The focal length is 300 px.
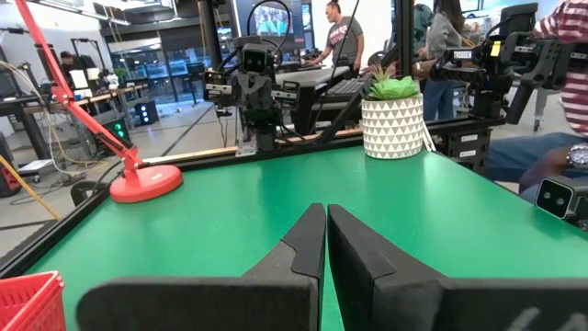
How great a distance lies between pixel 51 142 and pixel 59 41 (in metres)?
1.73

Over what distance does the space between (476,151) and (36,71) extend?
5.07 m

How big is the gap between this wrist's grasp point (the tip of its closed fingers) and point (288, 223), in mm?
344

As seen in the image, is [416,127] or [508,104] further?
[508,104]

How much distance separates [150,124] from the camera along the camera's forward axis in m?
5.51

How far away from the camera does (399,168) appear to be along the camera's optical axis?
0.58 metres

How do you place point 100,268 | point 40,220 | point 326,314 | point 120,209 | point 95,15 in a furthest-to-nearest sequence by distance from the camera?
point 95,15, point 40,220, point 120,209, point 100,268, point 326,314

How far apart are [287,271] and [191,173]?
2.292ft

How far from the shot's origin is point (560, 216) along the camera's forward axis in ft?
1.20

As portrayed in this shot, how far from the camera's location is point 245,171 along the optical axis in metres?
0.68

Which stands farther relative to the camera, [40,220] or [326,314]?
[40,220]

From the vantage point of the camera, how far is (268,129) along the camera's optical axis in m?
0.75

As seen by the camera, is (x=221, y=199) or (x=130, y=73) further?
(x=130, y=73)

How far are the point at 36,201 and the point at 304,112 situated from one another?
10.956ft

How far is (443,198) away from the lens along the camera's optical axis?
0.46 metres

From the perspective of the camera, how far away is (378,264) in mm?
64

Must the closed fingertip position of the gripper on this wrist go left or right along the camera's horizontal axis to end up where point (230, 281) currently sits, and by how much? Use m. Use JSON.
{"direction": "left", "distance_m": 0.018}

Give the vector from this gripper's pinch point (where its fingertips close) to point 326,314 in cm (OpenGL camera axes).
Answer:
(1.9, -12.0, -17.3)

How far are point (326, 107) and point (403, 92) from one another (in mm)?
414

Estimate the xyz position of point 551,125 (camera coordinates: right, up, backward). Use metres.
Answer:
(2.866, 0.485, -3.303)

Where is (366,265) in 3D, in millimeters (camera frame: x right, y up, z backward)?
(15, -21, -64)

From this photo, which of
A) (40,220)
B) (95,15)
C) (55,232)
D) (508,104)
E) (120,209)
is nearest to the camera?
(55,232)

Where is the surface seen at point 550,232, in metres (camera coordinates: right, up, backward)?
(0.302, -0.075, -0.350)

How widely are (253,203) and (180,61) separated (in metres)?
5.50

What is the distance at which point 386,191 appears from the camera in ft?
1.65

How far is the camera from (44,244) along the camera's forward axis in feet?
1.50

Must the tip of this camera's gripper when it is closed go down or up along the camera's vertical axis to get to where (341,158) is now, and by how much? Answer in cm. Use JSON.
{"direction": "up", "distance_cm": 4.2}
